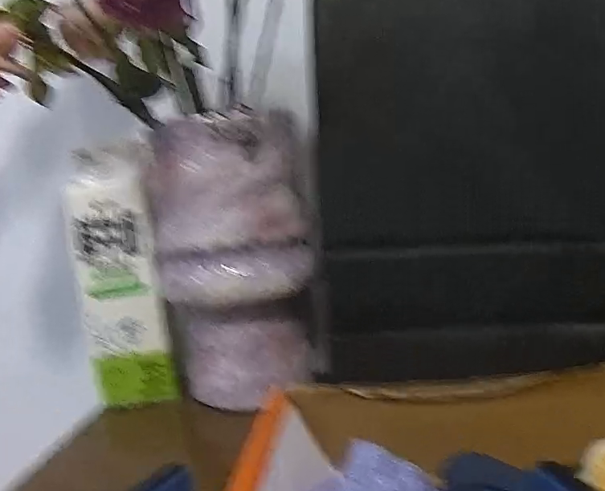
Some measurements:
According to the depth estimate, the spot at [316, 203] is 48.9 cm from the camera.
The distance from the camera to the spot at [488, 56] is 41.6 cm.
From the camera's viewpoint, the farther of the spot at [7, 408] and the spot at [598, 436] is the spot at [7, 408].
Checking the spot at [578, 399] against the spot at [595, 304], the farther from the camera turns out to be the spot at [595, 304].
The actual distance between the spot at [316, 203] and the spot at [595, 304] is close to 23.6 cm.
